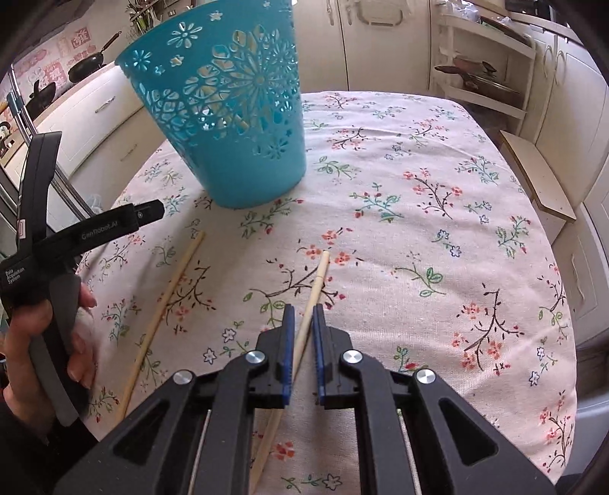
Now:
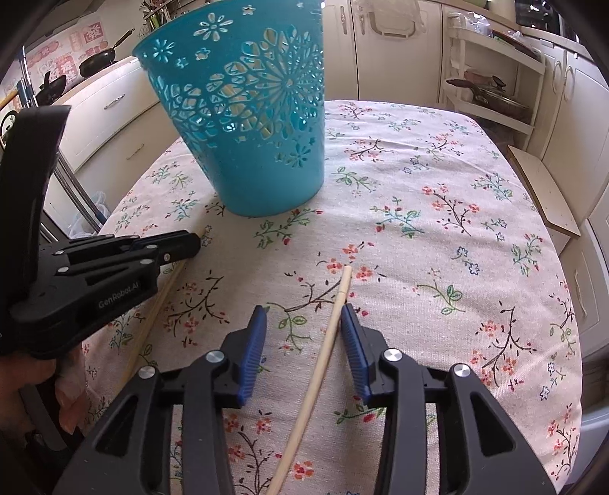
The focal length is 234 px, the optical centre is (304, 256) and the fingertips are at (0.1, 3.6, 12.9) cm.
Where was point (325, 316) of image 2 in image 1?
[304, 300]
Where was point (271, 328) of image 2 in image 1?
[253, 313]
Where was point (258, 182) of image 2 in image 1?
[239, 175]
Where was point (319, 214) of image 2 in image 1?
[300, 203]
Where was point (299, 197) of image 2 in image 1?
[280, 188]
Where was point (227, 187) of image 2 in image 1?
[212, 181]
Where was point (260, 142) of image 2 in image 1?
[237, 138]
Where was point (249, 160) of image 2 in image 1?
[229, 155]
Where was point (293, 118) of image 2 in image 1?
[268, 113]
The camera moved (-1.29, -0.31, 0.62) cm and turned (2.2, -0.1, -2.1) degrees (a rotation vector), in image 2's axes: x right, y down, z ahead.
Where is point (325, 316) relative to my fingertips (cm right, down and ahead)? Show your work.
In image 1: (304, 300)
Lens distortion: small
Without the rotation = (304, 300) rotated by (-2.2, 0.1, 2.1) degrees = (303, 309)
Disparity in x = 303 - 325 = -22 px
Pixels from centre = 303 - 304 = -1 px
Depth = (focal length × move right - pixels from centre × move ahead) / disparity = (234 × (-1.29) - (-1) × 0.62) / (-22) = (-301.86 - (-0.62)) / (-22) = -301.24 / (-22) = 13.7 cm
Right of the camera = (x - centre x) × depth / focal length = (325 - 304) × 13.7 / 234 = 1.2 cm
Down from the camera = (y - centre y) × depth / focal length = (316 - 256) × 13.7 / 234 = 3.5 cm
From the fingertips = (right, down, depth) - fingertips = (1.2, 3.5, 13.7) - (0.1, 3.6, 12.9) = (1.1, -0.1, 0.8) cm
Is that point where the fingertips would close? maybe
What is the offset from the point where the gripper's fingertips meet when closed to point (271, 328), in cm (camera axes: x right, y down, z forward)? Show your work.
In image 1: (253, 313)
Lens distortion: too large to triangulate
Depth by eye ≈ 13.1 cm
Right of the camera ≈ -1.9 cm
Down from the camera ≈ 4.2 cm
From the fingertips = (right, down, depth) - fingertips = (-1.9, 4.2, 13.1) - (0.1, 3.6, 12.9) = (-2.0, 0.6, 0.2) cm
Is that point where the fingertips would close? yes
